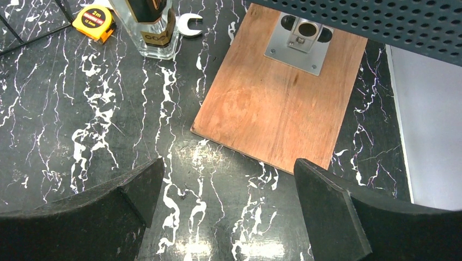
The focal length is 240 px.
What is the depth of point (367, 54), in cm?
43.0
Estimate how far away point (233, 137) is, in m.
0.368
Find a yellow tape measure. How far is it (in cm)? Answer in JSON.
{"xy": [93, 23], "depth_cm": 39.3}
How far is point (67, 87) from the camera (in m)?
0.385
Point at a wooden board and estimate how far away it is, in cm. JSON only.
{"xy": [272, 112], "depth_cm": 38.1}
